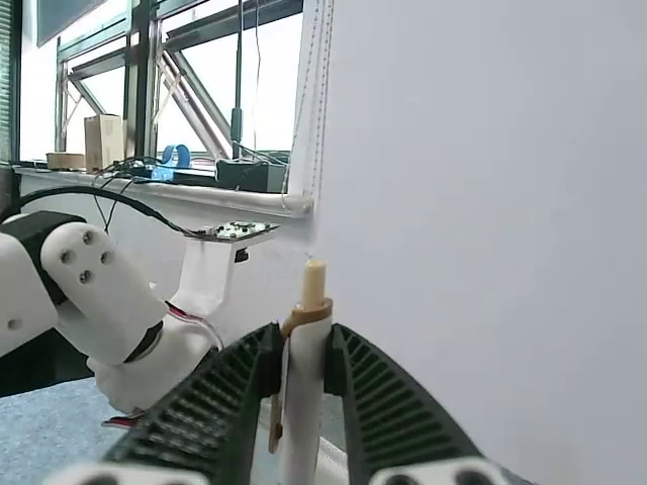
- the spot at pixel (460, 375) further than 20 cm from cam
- Yep
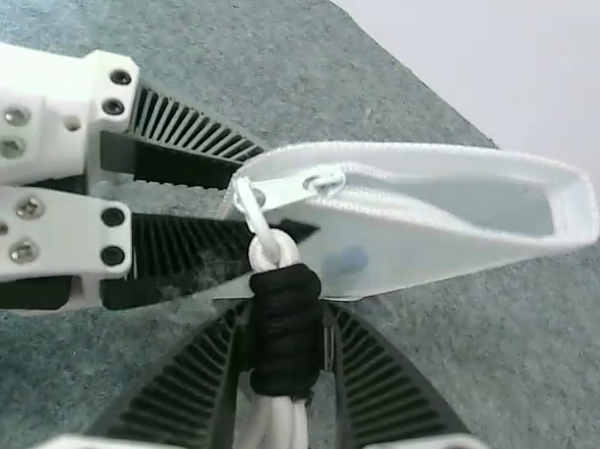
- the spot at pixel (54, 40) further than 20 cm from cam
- Yep
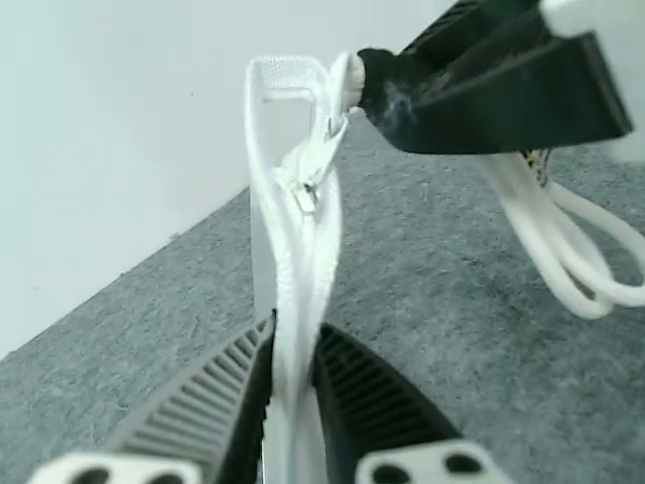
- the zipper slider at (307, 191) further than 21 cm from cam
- Nope
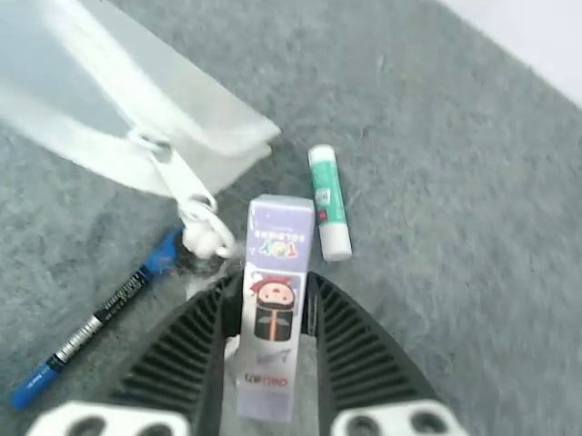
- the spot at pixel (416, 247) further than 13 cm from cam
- Yep
